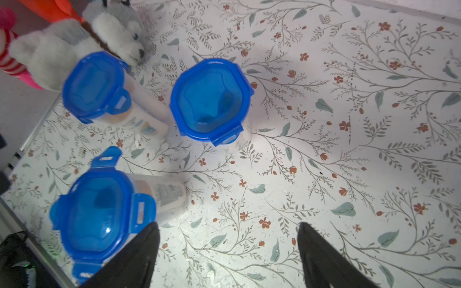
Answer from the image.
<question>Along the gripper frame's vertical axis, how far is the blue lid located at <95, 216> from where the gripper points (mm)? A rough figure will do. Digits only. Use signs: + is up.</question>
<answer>-48</answer>
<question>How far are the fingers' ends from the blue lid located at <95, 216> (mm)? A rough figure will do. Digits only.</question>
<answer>152</answer>
